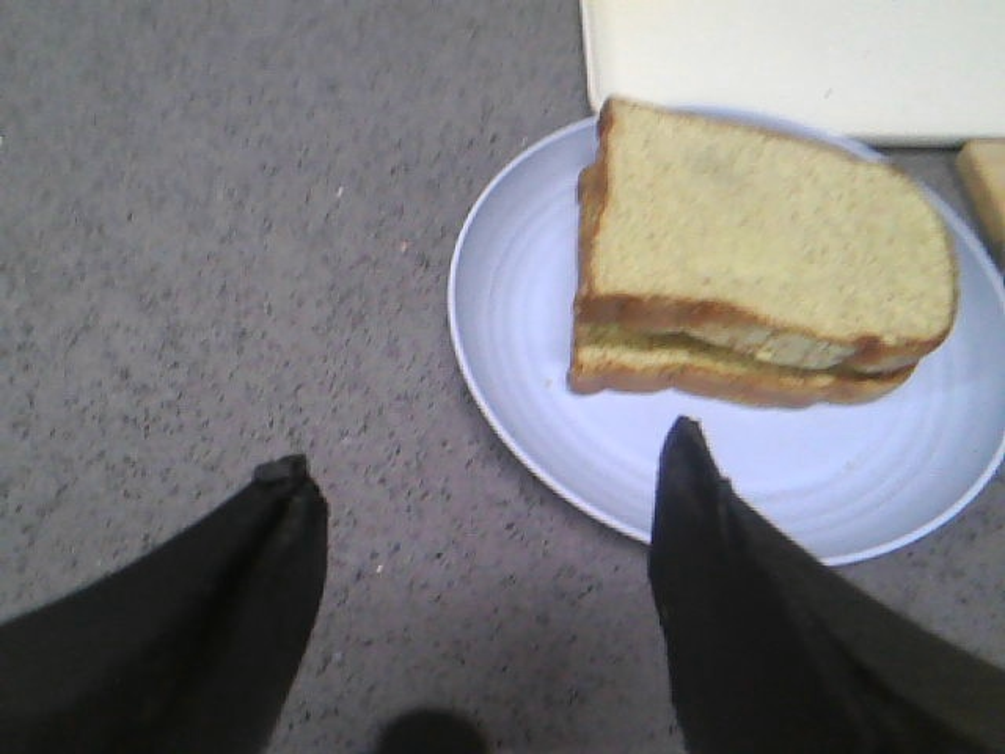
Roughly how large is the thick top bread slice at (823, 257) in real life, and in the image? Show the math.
True span: about 14.3 cm
Edges: (581, 205), (956, 286)
Span in the image = sqrt((956 - 581)^2 + (286 - 205)^2) = 384 px
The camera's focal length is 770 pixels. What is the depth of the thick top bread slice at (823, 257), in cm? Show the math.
Depth = focal length * true span / span in the image = 770 * 14.3 / 384 = 28.7 cm
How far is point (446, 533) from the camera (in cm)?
28.9
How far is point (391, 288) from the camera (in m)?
0.350
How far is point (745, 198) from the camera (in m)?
0.300
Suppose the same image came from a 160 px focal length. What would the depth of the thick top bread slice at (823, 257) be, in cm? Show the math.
Depth = focal length * true span / span in the image = 160 * 14.3 / 384 = 6.0 cm
